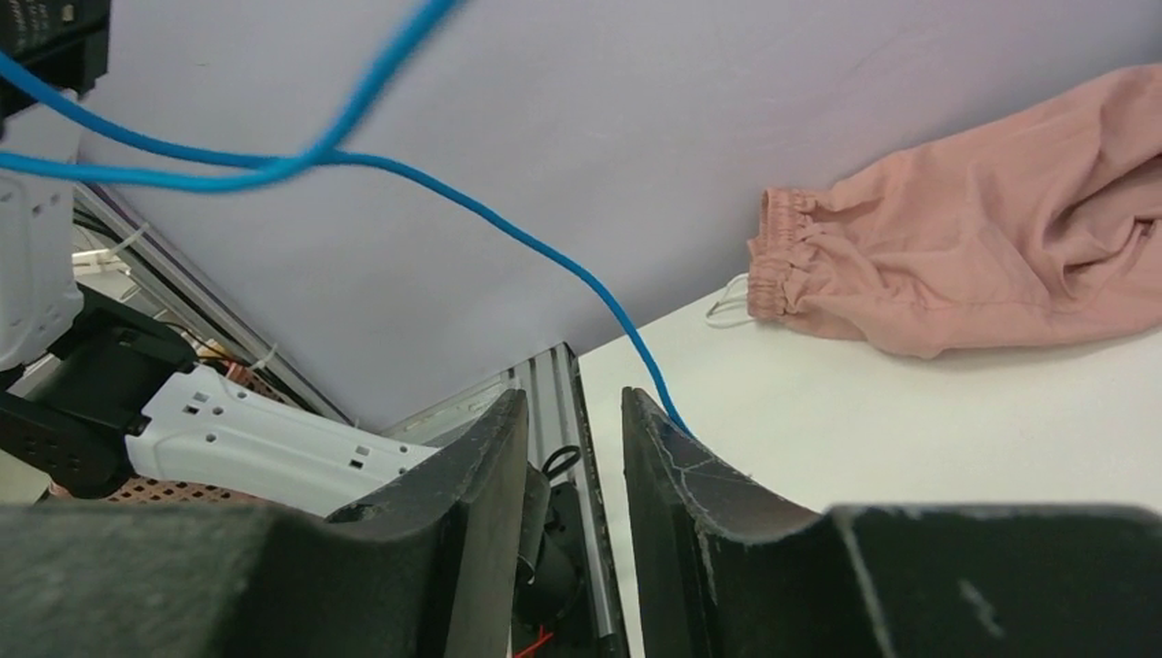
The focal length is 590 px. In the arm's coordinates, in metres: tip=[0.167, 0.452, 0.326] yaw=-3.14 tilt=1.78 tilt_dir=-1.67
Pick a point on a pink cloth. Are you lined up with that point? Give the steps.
Pink cloth: pixel (981, 246)
Going straight down, the gripper lands: below the picture
Offset right in the picture ≈ 0.224 m
Offset up in the picture ≈ 0.284 m
Picture right, in the arm's axes = (cos(yaw), sin(yaw)) = (cos(-3.14), sin(-3.14)) = (-1.000, -0.002)
Picture up, in the arm's axes = (-sin(yaw), cos(yaw)) = (0.002, -1.000)
Move = offset right × picture right + offset up × picture up = 0.224 × (-1.000, -0.002) + 0.284 × (0.002, -1.000) = (-0.223, -0.284) m
New position = tip + move = (0.167, 0.452) + (-0.223, -0.284) = (-0.056, 0.168) m
Distance to move = √((-0.223)² + (-0.284)²) = 0.361 m
Lined up (within 0.02 m)? 0.361 ≥ 0.02, so no
